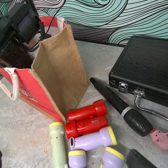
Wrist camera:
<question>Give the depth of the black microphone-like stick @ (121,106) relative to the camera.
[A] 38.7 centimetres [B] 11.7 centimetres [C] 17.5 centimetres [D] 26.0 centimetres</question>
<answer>A</answer>
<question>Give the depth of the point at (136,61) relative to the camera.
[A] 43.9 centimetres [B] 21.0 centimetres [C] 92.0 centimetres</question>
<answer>A</answer>
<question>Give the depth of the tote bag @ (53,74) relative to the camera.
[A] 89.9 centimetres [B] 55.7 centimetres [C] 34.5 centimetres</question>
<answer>C</answer>
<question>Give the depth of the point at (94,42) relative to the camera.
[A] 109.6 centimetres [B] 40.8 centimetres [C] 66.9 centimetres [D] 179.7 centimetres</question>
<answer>C</answer>
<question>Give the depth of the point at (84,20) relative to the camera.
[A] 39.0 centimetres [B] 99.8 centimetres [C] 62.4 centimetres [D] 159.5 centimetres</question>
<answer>C</answer>
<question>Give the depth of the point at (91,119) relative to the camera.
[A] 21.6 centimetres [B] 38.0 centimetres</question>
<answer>B</answer>
